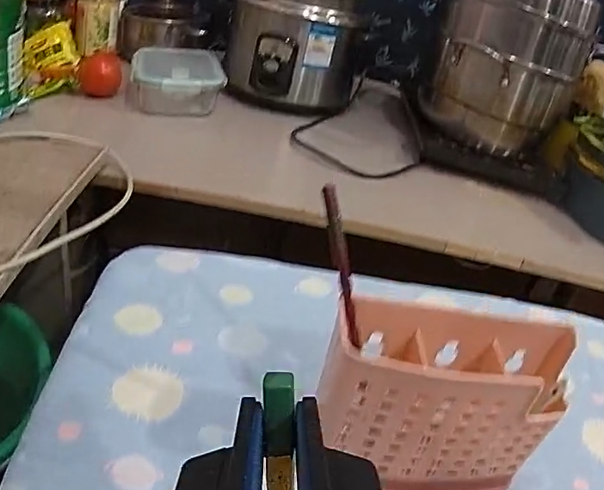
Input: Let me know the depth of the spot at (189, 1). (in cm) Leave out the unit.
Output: 109
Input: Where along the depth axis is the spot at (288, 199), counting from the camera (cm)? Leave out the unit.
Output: 66
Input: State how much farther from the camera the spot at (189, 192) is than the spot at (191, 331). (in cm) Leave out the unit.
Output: 14
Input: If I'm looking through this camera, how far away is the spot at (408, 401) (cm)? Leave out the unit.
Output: 32
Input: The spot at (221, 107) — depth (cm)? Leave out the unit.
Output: 88
